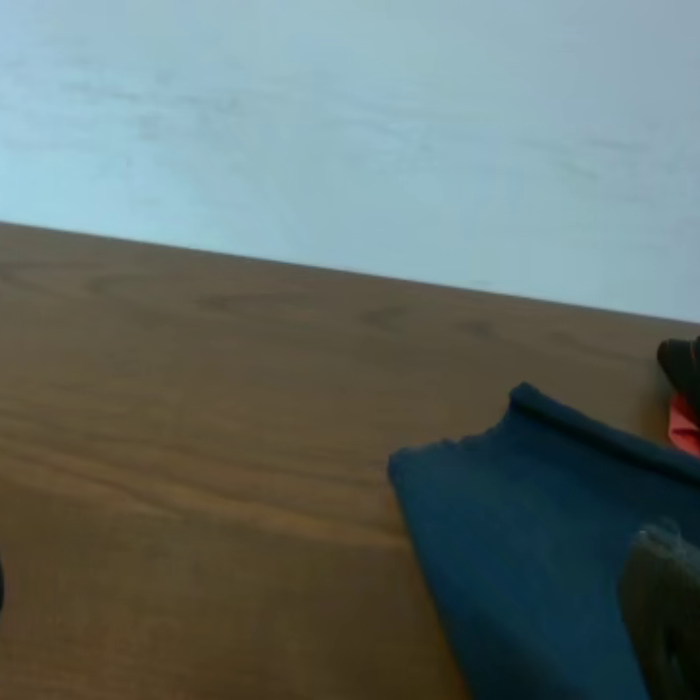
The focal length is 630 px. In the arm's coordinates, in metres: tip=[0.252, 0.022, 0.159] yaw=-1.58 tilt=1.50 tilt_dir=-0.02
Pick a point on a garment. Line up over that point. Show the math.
Garment: pixel (531, 496)
Where the gripper would land: below the image
Gap right in the image ≈ 0.135 m
Gap up in the image ≈ 0.202 m
Image right, in the arm's axes = (cos(yaw), sin(yaw)) = (cos(-1.58), sin(-1.58)) = (-0.009, -1.000)
Image up, in the arm's axes = (-sin(yaw), cos(yaw)) = (1.000, -0.009)
Move = gap right × image right + gap up × image up = 0.135 × (-0.009, -1.000) + 0.202 × (1.000, -0.009) = (0.201, -0.137) m
Target = tip + move = (0.252, 0.022) + (0.201, -0.137) = (0.453, -0.115) m
Length of the move = √(0.201² + (-0.137)²) = 0.243 m
Already lined up (within 0.02 m)? 0.243 ≥ 0.02, so no
